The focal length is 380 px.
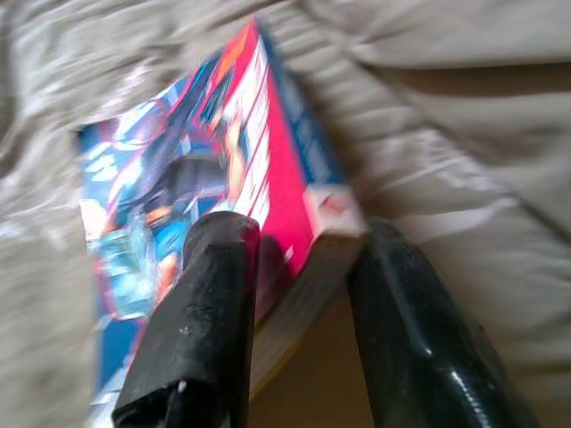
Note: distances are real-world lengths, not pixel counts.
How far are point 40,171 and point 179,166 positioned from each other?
0.408ft

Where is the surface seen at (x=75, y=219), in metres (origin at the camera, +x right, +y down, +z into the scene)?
(-0.137, 0.003, 0.239)

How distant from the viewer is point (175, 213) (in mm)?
194

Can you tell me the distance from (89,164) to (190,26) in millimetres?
136

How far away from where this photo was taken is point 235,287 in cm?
6.3

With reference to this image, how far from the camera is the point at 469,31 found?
0.530 ft

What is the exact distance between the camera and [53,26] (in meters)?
0.311

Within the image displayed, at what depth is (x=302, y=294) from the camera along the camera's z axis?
8.7cm

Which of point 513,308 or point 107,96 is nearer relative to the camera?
point 513,308

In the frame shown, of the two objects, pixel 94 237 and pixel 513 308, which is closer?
pixel 513 308

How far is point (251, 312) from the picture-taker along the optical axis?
64 millimetres

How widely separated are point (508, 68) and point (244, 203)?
0.126m

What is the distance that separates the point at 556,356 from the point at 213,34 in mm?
296

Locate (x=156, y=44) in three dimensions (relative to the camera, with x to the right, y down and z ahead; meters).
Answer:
(-0.103, -0.135, 0.291)

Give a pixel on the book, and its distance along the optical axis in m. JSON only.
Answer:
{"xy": [173, 204], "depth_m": 0.198}

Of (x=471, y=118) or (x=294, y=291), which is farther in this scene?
(x=471, y=118)

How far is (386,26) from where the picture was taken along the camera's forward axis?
0.648ft

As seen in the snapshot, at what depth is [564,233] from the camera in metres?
0.176
